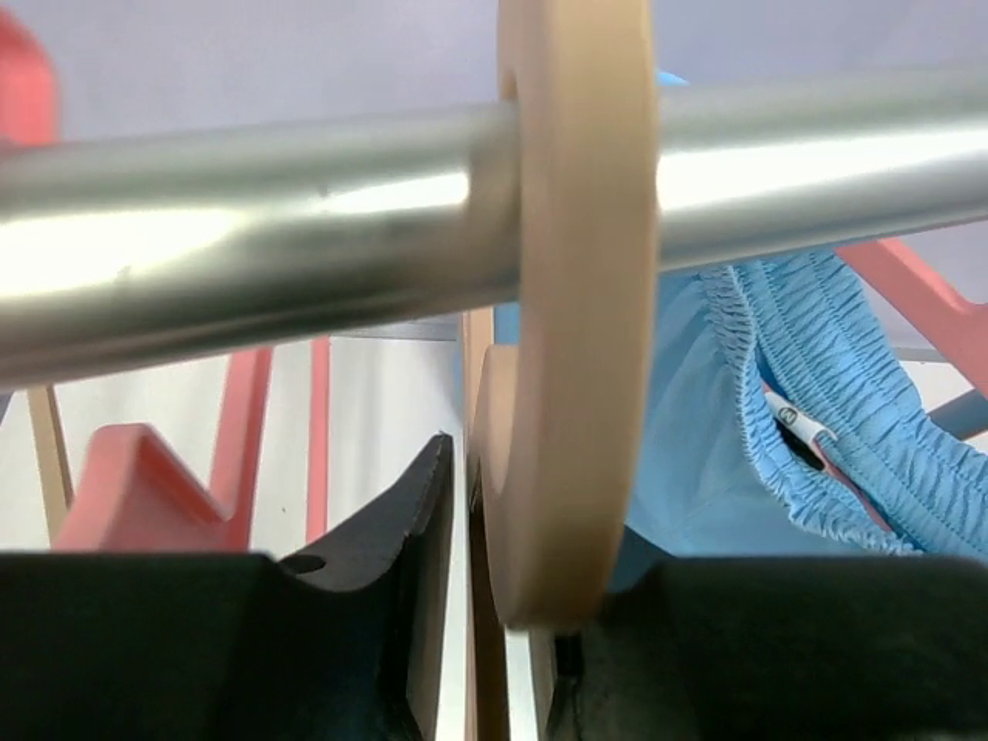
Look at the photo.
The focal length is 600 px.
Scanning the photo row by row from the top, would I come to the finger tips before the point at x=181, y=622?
Yes.
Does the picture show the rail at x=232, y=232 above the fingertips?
Yes.
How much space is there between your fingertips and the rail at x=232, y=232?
10.4cm.
